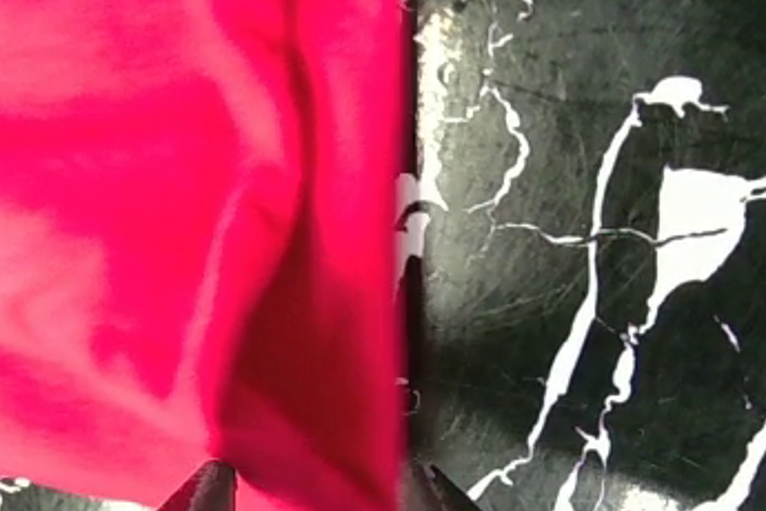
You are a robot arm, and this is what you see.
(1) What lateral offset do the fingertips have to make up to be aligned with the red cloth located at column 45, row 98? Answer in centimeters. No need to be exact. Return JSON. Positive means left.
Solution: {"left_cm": 5}
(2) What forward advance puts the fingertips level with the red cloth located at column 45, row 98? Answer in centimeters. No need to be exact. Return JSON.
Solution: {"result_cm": 7}
